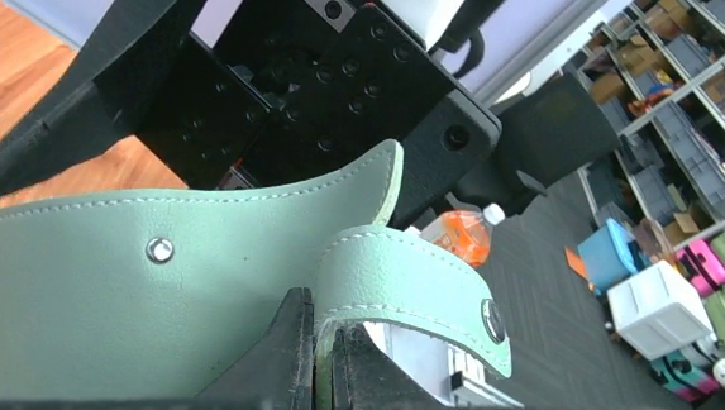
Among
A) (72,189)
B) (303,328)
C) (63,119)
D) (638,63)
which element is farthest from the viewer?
(638,63)

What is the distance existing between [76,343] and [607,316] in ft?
13.87

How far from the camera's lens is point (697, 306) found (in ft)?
11.74

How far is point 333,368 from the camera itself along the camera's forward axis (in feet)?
0.29

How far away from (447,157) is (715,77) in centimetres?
565.8

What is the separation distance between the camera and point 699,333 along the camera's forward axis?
11.674 feet

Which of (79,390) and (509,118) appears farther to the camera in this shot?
(509,118)

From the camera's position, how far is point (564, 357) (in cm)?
309.9

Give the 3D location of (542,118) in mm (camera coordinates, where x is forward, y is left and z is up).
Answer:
(2673, -849, 409)

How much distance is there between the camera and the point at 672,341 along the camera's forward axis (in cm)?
363.9

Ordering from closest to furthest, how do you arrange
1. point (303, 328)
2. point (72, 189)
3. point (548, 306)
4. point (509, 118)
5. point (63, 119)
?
point (303, 328), point (63, 119), point (72, 189), point (509, 118), point (548, 306)

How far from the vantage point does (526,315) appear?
10.140 ft

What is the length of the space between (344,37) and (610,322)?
13.651 feet

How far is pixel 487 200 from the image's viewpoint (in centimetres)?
249.1

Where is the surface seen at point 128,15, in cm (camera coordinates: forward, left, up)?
(16.2, 7.0, 5.7)

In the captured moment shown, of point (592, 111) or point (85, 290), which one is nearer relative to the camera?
point (85, 290)

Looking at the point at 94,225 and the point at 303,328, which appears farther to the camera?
the point at 94,225

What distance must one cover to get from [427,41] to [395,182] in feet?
0.22

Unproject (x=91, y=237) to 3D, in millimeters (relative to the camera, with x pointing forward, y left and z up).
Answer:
(128, 66, -8)

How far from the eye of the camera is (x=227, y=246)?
13.7 cm

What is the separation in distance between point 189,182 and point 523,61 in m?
0.72

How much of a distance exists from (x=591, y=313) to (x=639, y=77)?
118.87 inches

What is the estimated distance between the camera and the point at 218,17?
2.715 ft
